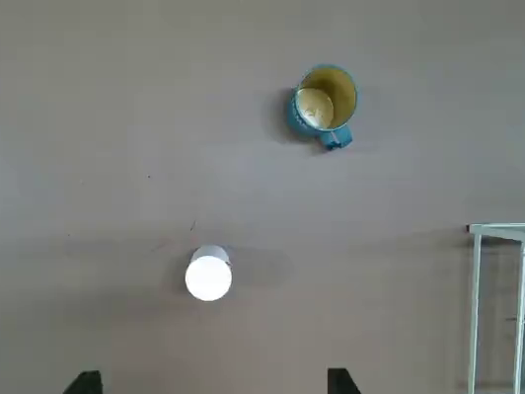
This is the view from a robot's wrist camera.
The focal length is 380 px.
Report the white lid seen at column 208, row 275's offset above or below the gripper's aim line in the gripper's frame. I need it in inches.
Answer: down: 1.2 inches
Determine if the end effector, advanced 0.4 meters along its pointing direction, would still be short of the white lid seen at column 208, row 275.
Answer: nope
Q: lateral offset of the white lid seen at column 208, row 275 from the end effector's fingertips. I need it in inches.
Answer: left: 1.2 inches
